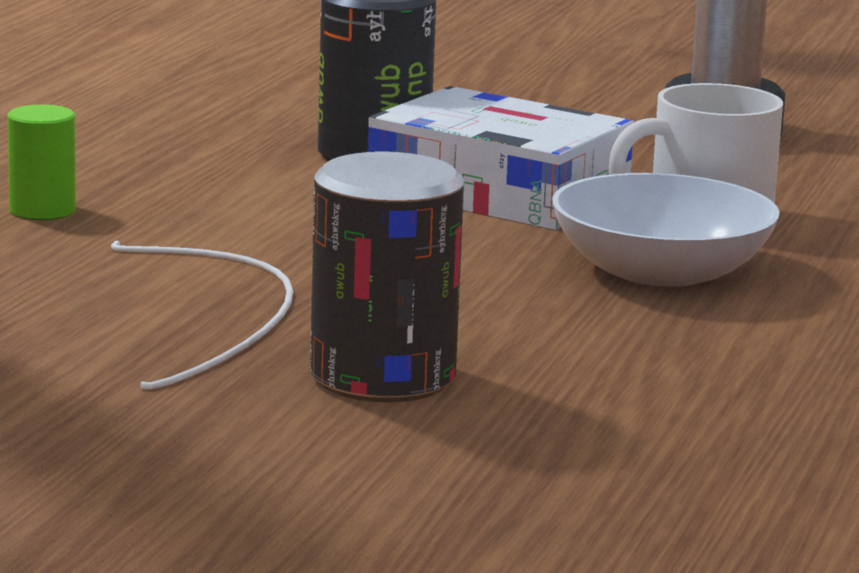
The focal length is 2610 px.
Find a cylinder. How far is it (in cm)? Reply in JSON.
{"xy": [41, 162], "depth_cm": 154.3}
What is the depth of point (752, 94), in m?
1.607
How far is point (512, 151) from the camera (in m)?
1.574
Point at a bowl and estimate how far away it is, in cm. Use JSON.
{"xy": [667, 218], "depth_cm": 154.9}
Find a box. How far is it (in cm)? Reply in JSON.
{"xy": [502, 148], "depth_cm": 157.7}
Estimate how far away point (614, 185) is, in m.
1.548
